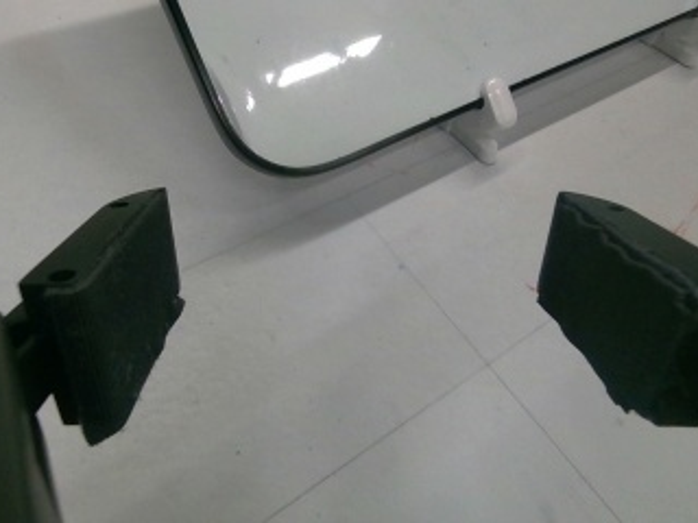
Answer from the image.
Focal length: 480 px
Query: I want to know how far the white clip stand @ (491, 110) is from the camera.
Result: The white clip stand @ (491, 110) lies at roughly 20.7 cm from the camera.
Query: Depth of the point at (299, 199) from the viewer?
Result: Seen from the camera, the point at (299, 199) lies at a depth of 20.8 cm.
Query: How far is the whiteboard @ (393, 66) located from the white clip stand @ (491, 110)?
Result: The estimated distance from the white clip stand @ (491, 110) to the whiteboard @ (393, 66) is 4.9 cm.
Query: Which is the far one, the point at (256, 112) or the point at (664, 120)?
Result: Comparing the point at (256, 112) with the point at (664, 120), the object at greater depth is the point at (664, 120).
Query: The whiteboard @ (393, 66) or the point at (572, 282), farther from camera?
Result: Measured from the camera, the farther of the whiteboard @ (393, 66) and the point at (572, 282) is the whiteboard @ (393, 66).
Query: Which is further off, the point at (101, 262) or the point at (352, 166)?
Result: Measured from the camera, the farther of the point at (101, 262) and the point at (352, 166) is the point at (352, 166).
